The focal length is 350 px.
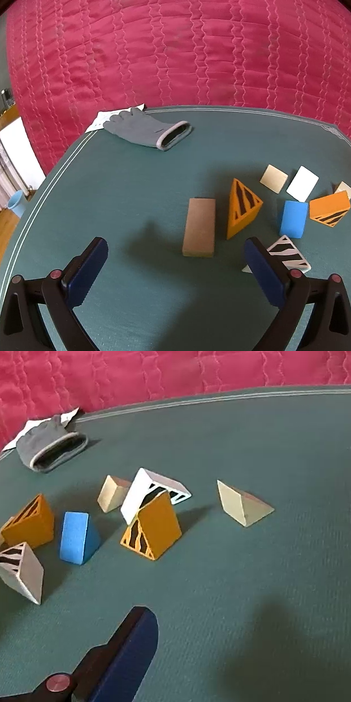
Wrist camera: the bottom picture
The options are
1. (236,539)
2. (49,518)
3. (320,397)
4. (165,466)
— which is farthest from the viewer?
(320,397)

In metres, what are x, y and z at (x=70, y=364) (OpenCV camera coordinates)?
(-0.212, -0.291, 0.582)

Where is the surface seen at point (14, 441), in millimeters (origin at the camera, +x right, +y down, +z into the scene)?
(-326, -158, 622)

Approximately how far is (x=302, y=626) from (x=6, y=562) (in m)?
0.211

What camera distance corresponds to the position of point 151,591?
21.9 centimetres

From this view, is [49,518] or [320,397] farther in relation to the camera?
[320,397]

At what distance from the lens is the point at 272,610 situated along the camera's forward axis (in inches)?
7.06

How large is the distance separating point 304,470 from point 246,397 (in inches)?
9.24

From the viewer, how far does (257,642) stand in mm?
166

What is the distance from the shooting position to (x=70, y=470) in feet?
1.382

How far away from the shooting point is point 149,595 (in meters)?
0.216

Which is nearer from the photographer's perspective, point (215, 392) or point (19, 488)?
point (19, 488)

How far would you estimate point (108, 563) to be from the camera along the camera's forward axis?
255mm

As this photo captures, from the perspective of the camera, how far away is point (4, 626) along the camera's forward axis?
0.232 meters

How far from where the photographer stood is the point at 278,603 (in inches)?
7.15

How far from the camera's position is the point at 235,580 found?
206mm

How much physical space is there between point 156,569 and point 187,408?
323 millimetres

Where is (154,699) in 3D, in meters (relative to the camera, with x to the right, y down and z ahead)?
(-0.015, 0.084, 0.158)

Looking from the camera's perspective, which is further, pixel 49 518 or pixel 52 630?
pixel 49 518

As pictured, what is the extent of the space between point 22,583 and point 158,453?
8.55 inches

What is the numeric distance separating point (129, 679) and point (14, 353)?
0.728 metres

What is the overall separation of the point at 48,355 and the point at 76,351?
0.069 m

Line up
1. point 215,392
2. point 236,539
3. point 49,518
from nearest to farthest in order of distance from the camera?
point 236,539 < point 49,518 < point 215,392
